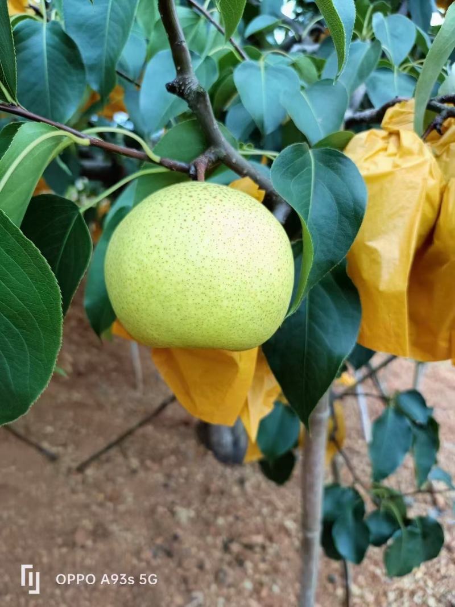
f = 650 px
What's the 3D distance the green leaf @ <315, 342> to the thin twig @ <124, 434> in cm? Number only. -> 51.4
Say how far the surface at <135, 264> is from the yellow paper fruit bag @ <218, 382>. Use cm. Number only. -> 10.4
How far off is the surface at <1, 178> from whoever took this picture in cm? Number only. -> 25.6
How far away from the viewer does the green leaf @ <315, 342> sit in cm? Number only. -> 32.4
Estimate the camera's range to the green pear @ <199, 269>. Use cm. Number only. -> 26.5
